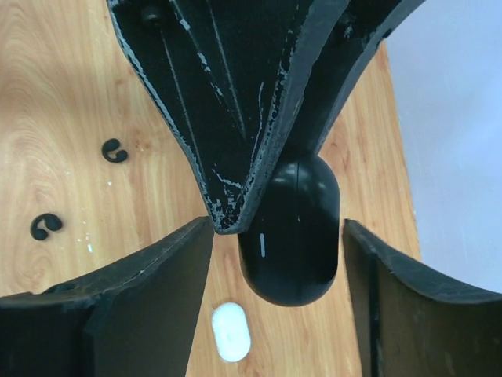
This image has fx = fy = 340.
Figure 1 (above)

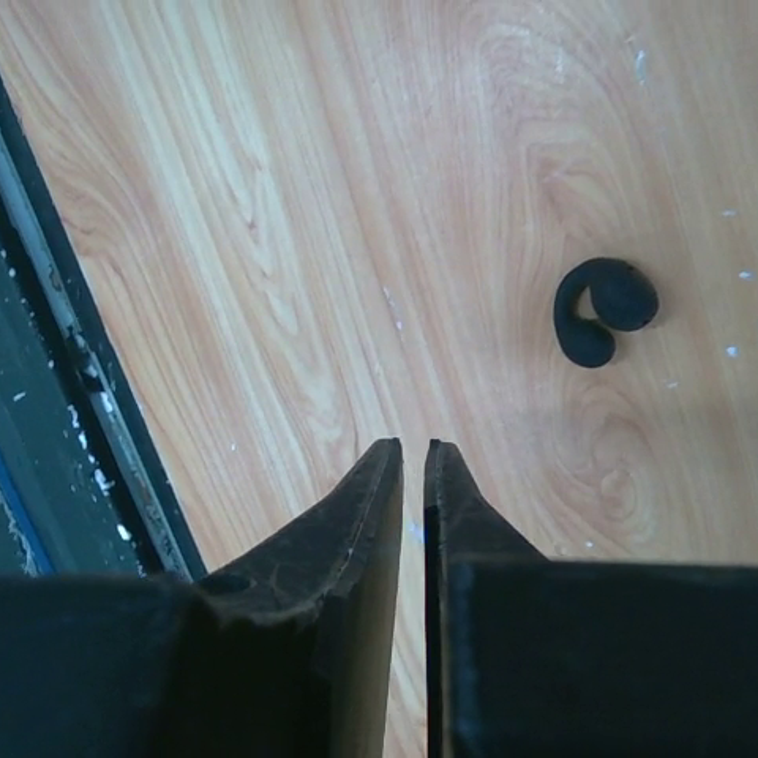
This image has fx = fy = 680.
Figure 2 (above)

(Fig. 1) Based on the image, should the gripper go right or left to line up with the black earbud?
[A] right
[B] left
[B] left
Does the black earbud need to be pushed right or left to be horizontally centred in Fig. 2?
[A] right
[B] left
[B] left
